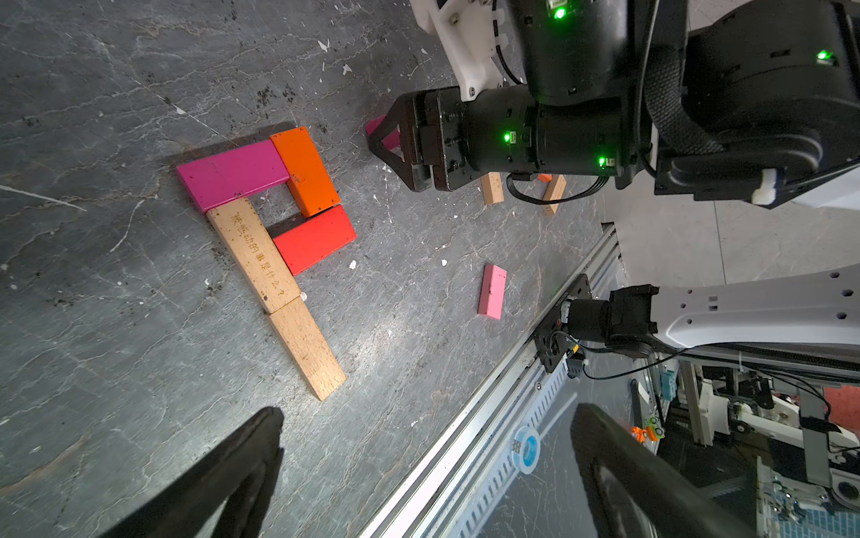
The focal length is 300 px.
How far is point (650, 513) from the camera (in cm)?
6.4
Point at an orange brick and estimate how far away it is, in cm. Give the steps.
Location: (309, 182)
Edge pixels: (289, 177), (322, 161)
Span in the image = sqrt((322 - 289)^2 + (177 - 161)^2) = 37 px
Real span: about 2.8 cm
Distance from the camera = focal length * real span / span in the image = 300 * 2.8 / 37 = 22.7 cm
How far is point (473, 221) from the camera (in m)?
0.381
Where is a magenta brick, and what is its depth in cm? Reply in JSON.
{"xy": [222, 178], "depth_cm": 19.6}
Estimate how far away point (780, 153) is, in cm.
12.7
